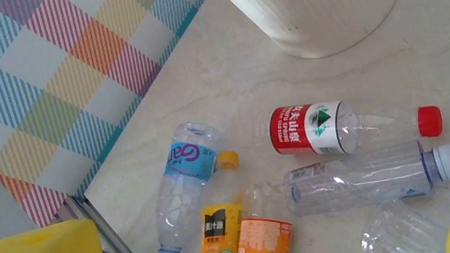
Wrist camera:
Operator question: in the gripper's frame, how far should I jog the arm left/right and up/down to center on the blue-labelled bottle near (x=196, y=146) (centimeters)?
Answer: left: 10.3 cm; down: 20.3 cm
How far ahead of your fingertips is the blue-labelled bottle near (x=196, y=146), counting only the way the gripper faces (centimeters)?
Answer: 35.3 cm
